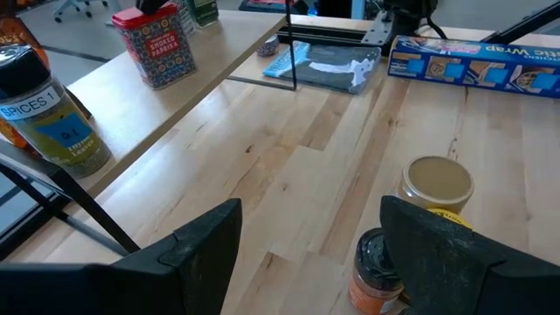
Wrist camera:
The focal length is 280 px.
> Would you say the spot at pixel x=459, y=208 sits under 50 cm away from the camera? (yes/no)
Yes
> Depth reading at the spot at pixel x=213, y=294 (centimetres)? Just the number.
7.9
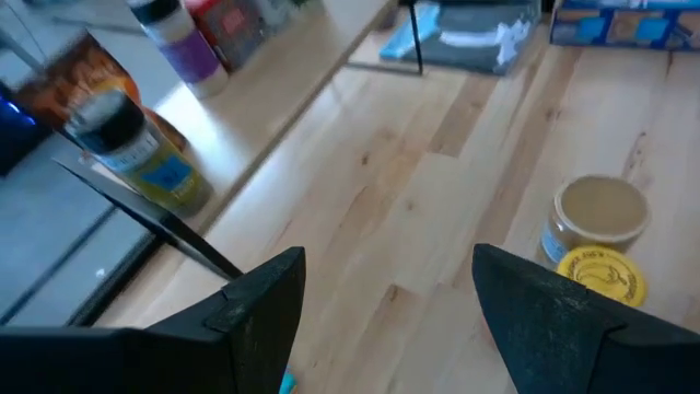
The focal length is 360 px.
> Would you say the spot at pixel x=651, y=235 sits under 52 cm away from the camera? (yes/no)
Yes
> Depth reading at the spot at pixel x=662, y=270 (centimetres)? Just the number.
31.5
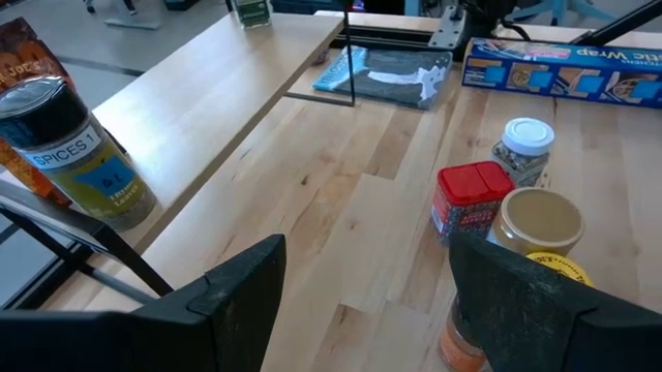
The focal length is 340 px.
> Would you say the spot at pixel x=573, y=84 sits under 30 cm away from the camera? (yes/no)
No
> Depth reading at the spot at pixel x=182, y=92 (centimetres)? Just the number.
37.5
